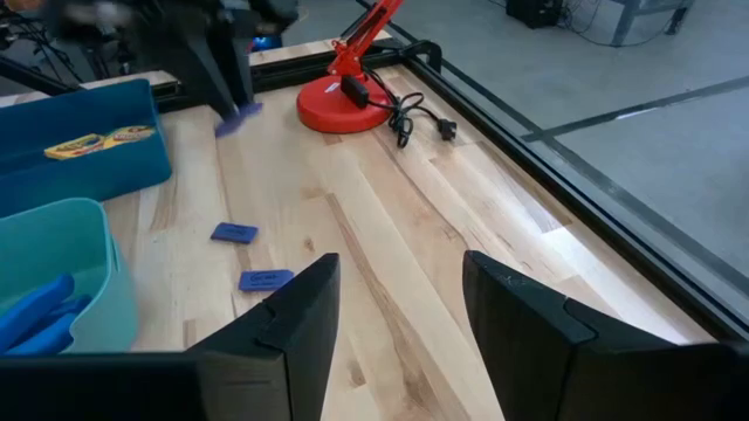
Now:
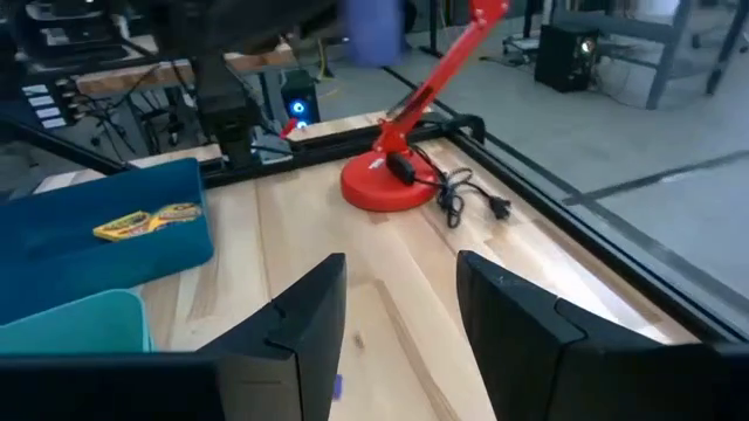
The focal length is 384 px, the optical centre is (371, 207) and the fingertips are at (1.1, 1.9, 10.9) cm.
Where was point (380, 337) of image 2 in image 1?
[329, 240]
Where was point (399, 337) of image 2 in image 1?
[346, 240]
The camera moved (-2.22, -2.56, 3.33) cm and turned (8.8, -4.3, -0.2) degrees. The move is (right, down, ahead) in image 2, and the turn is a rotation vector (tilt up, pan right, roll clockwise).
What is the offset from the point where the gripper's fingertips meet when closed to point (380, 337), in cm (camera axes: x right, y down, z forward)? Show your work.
Match in image 1: (329, 240)
Lens distortion: small
With the camera's turn undone = (329, 240) rotated by (-8.8, 4.3, 0.2) degrees = (357, 300)
Shift in y = 300 − 337 = -37 px
Pixels from centre = 300 − 207 = 93 px
Depth = (focal length × move down − pixels from centre × move ahead) / shift = (384 × (-2.56) − 93 × 3.33) / (-37) = (-983.04 − 309.69) / (-37) = -1292.73 / (-37) = 34.9 cm
Right of the camera = (x − centre x) × depth / focal length = (380 − 371) × 34.9 / 384 = 0.8 cm
Down from the camera = (y − centre y) × depth / focal length = (337 − 207) × 34.9 / 384 = 11.8 cm
Offset = (right, down, depth) − fingertips = (0.8, 11.8, 34.9) − (1.1, 1.9, 10.9) = (-0.3, 9.9, 24.0) cm
If I closed now, would that point be between the fingertips? no
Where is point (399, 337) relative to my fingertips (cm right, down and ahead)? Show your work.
Match in image 1: (346, 240)
Lens distortion: small
With the camera's turn undone = (346, 240) rotated by (-8.8, 4.3, 0.2) degrees = (374, 301)
Shift in y = 301 − 337 = -36 px
Pixels from centre = 301 − 207 = 94 px
Depth = (focal length × move down − pixels from centre × move ahead) / shift = (384 × (-2.56) − 94 × 3.33) / (-36) = (-983.04 − 313.02) / (-36) = -1296.06 / (-36) = 36.0 cm
Right of the camera = (x − centre x) × depth / focal length = (399 − 371) × 36.0 / 384 = 2.6 cm
Down from the camera = (y − centre y) × depth / focal length = (337 − 207) × 36.0 / 384 = 12.2 cm
Offset = (right, down, depth) − fingertips = (2.6, 12.2, 36.0) − (1.1, 1.9, 10.9) = (1.5, 10.3, 25.1) cm
If I closed now, would that point be between the fingertips? no
